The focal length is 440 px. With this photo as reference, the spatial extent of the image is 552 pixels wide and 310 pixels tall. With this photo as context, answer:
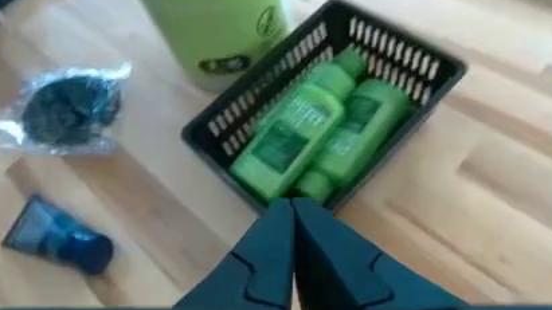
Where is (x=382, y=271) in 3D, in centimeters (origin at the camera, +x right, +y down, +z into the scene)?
(1.6, 1.8, 6.8)

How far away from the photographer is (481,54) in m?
0.332

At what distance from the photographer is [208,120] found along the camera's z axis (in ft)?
0.943

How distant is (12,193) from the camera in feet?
1.167

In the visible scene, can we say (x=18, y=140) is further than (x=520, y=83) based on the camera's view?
Yes

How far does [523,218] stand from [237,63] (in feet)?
0.713

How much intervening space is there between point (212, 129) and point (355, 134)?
9.4 centimetres

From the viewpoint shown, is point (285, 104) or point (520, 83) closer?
point (285, 104)

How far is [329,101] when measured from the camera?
282 millimetres

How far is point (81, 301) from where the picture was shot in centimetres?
29.9

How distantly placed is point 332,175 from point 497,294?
0.374ft

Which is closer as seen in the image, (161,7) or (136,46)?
(161,7)

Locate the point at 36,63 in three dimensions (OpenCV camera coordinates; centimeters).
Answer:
(-24.7, -9.4, 43.2)

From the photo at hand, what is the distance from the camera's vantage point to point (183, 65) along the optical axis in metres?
0.347

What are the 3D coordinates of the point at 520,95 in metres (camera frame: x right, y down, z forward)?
(0.171, -0.042, 0.310)

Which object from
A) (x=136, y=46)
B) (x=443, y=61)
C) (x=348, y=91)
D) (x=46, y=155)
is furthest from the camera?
(x=136, y=46)

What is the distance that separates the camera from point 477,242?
0.269 meters

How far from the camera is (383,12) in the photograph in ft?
1.223

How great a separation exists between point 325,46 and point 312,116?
0.079 metres

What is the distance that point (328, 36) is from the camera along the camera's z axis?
327 mm

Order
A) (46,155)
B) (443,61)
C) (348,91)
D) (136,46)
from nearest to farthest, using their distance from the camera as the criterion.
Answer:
1. (443,61)
2. (348,91)
3. (46,155)
4. (136,46)

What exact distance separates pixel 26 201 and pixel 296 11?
0.286 m

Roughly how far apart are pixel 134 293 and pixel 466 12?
1.089ft
